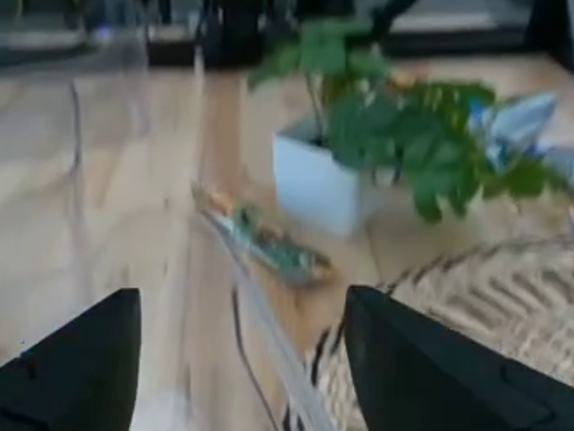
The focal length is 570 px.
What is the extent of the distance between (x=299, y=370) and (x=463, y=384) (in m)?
0.243

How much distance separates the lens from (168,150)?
514 millimetres

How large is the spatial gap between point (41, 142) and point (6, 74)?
232 millimetres

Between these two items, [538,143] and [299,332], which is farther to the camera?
[538,143]

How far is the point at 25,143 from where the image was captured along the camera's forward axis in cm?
52.1

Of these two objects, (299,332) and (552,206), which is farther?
(552,206)

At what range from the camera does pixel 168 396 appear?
281mm

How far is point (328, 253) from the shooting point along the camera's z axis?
0.395 metres

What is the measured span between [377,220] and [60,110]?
37.1 centimetres

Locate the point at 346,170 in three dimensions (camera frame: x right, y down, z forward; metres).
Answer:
(0.033, -0.026, 0.338)

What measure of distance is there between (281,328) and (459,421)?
0.871ft

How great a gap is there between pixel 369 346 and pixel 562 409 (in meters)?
0.034

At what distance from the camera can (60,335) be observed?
0.256 ft

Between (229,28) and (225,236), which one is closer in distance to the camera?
(225,236)

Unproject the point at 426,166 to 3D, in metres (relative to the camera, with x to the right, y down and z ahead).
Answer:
(0.075, -0.027, 0.326)

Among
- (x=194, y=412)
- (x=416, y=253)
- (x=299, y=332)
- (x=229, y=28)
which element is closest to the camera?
(x=194, y=412)

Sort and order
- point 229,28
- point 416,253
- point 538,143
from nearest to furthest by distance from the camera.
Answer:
point 416,253 < point 538,143 < point 229,28

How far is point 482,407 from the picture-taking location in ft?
0.222

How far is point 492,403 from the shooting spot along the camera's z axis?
0.219 feet

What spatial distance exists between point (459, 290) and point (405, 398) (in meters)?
0.279

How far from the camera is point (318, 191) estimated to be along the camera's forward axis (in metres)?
0.394

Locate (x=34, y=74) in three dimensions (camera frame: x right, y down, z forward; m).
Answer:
(-0.326, -0.183, 0.687)

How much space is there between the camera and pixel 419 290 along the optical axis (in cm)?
35.4
